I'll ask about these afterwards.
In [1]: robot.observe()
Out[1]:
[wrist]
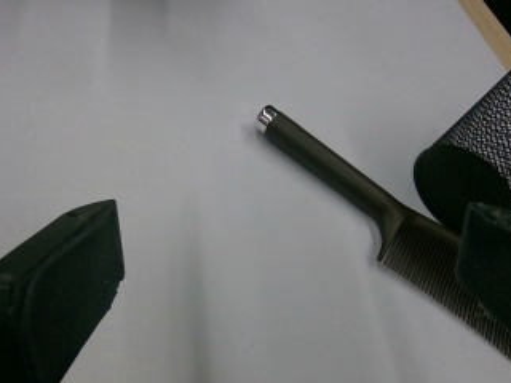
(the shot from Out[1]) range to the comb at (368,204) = 21.7cm
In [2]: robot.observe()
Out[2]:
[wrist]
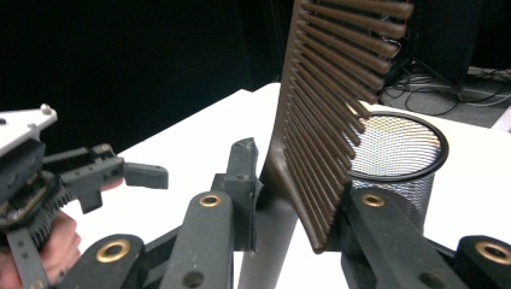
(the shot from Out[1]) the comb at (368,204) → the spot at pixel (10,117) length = 22.1cm
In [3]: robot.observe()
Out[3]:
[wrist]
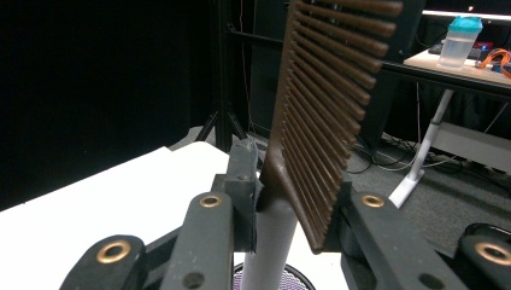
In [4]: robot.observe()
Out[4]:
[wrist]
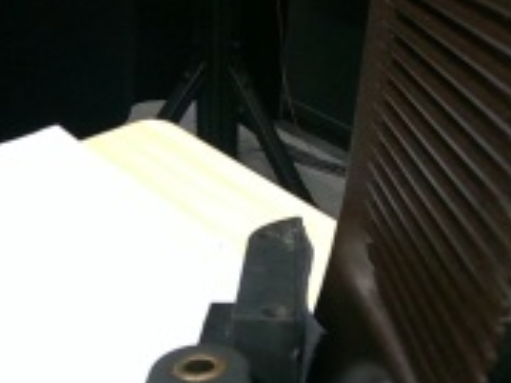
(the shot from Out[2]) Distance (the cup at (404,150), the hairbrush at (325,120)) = 19.3cm
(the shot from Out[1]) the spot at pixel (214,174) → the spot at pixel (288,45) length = 15.3cm
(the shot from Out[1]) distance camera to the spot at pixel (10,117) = 20.4cm
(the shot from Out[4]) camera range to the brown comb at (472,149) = 6.7cm
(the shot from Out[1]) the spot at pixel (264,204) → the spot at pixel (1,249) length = 13.7cm
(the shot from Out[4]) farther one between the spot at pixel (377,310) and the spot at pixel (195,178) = the spot at pixel (195,178)
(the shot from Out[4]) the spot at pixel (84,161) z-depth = 46.8cm
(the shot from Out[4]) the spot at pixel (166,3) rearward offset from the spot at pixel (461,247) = 145.5cm
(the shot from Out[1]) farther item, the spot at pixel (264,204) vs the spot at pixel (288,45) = the spot at pixel (288,45)
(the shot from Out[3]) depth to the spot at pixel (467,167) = 161.4cm
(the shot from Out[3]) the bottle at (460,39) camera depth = 86.0cm
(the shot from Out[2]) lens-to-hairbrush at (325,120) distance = 6.8cm
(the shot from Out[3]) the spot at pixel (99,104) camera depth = 103.6cm
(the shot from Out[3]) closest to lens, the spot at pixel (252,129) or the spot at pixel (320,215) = the spot at pixel (320,215)
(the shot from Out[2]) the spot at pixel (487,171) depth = 27.4cm
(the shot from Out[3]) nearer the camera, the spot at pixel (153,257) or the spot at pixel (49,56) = the spot at pixel (153,257)
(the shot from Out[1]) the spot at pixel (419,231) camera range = 21.4cm
